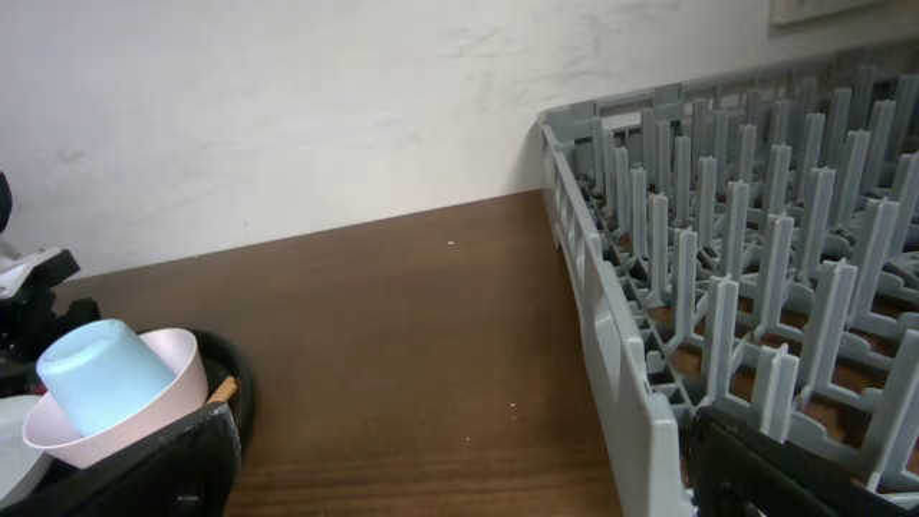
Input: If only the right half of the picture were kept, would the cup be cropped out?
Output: yes
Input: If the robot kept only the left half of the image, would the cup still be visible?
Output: yes
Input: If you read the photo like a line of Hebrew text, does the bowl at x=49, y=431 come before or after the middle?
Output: after
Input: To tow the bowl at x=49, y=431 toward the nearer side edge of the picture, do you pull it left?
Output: yes
